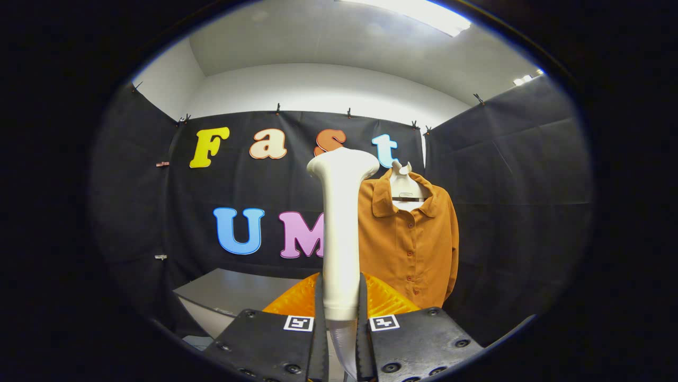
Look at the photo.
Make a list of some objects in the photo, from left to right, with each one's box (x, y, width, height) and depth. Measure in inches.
1. yellow letter F: [189, 127, 40, 41]; 34.9 in
2. blue letter U: [213, 207, 52, 48]; 34.4 in
3. pink letter M: [279, 212, 45, 46]; 39.1 in
4. orange button-up shirt: [359, 170, 100, 138]; 19.3 in
5. white clothes hanger: [389, 160, 42, 51]; 21.3 in

